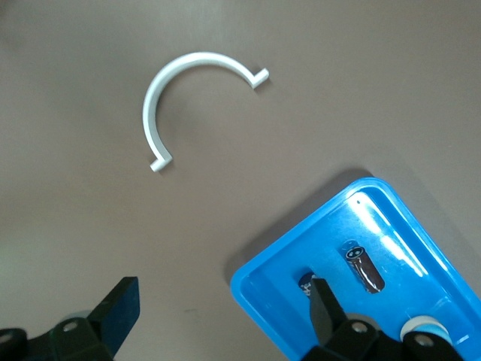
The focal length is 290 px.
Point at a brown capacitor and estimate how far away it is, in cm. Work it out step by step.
Location: (358, 259)
Edge pixels: (351, 248), (380, 291)
Apparent span = sqrt((380 - 351)^2 + (291 - 248)^2) = 52 px
Actual span ≈ 7.0 cm
Depth = focal length * actual span / apparent span = 290 * 7.0 / 52 = 39.0 cm
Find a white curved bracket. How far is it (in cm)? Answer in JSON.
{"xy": [194, 59], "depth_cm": 36.7}
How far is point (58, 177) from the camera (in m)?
0.432
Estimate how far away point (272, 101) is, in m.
0.394
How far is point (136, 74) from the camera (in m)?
0.398
